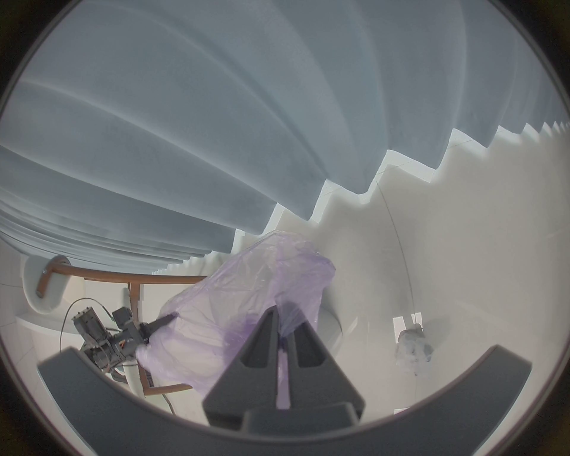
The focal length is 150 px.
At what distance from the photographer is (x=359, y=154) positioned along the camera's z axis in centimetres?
23.0

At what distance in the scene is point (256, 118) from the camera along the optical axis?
0.211 meters

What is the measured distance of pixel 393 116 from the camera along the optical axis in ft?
0.753

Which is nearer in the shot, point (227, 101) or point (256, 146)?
point (227, 101)

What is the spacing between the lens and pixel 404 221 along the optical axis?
31.9 centimetres

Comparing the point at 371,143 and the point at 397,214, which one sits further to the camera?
the point at 397,214

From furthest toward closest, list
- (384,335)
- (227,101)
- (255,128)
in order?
1. (384,335)
2. (255,128)
3. (227,101)

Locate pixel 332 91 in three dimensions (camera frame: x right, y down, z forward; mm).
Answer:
(52, -148, 128)

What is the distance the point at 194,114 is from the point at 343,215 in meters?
0.400

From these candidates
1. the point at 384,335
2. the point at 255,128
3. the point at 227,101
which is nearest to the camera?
the point at 227,101

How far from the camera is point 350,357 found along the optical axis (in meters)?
0.322

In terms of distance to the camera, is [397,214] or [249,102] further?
[397,214]

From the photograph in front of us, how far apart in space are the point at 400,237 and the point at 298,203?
0.264m

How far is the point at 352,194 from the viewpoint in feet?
1.329

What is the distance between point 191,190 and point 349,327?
20.59 inches

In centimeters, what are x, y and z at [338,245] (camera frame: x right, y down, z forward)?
(14.9, 4.5, 41.1)

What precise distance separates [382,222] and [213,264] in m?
0.742

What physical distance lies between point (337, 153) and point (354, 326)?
0.406 metres

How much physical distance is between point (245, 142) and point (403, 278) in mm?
433

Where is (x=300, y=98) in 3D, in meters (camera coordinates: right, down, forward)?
(0.019, -0.156, 0.149)

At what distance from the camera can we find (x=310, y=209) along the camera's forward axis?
0.420 metres

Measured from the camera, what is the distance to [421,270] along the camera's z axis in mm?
277

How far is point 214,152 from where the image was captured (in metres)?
0.190
